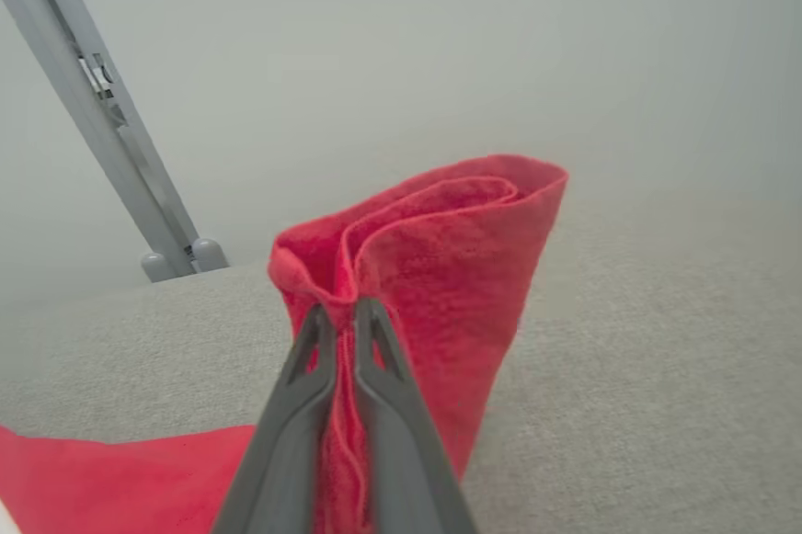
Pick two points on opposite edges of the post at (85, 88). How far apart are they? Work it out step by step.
Real size ≈ 7.7 cm
Opposite edges: (61, 101), (118, 71)
Apparent size = √((118 − 61)² + (101 − 71)²) = 64 px
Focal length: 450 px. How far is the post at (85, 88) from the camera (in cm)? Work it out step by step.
Distance = focal length × real size ÷ apparent size = 450 × 7.7 ÷ 64 = 54.1 cm
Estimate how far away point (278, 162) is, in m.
0.58
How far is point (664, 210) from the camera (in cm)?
30.8
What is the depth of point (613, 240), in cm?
29.2
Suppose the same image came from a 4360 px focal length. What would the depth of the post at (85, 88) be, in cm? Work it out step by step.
Distance = focal length × real size ÷ apparent size = 4360 × 7.7 ÷ 64 = 524.6 cm
